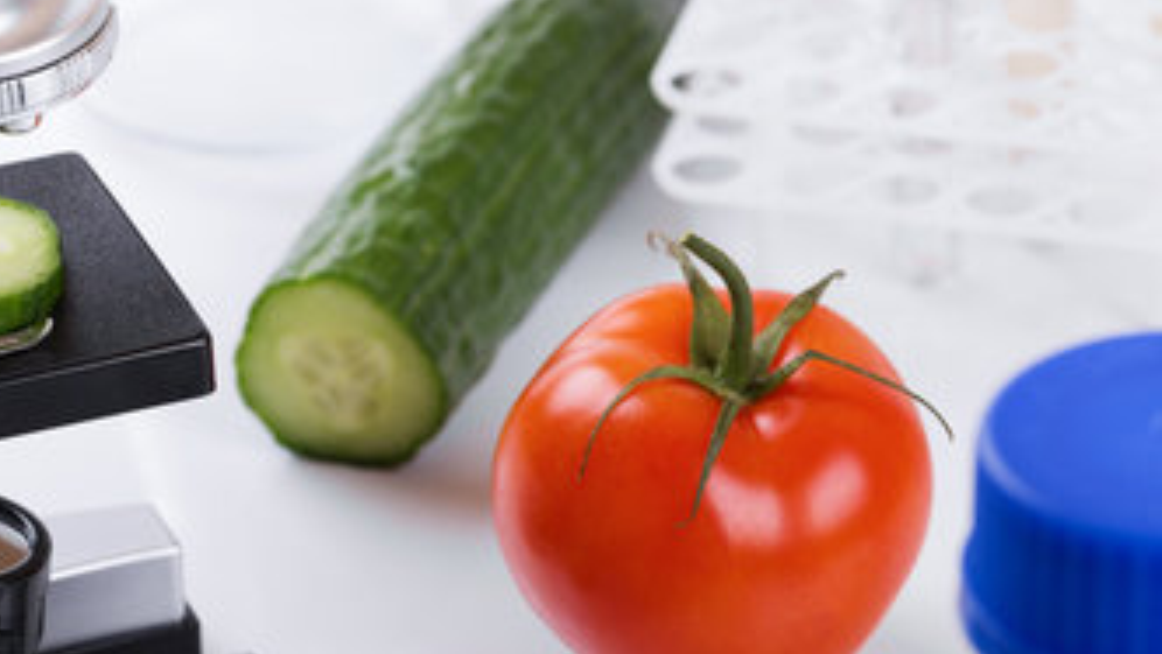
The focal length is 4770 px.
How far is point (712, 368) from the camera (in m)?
0.851
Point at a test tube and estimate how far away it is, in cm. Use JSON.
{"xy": [922, 8], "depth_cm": 96.1}
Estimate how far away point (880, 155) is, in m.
0.979
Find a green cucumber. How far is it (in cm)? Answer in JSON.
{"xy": [463, 215], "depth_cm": 95.2}
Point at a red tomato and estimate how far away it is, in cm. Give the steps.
Position in the image: (729, 543)
Edges: (495, 484), (922, 536)
Apparent size = sqrt((922 - 495)^2 + (536 - 484)^2) = 430 px
Actual size ≈ 7.6 cm
Distance = focal length * actual size / apparent size = 4770 * 7.6 / 430 = 84.3 cm
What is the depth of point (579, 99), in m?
0.997
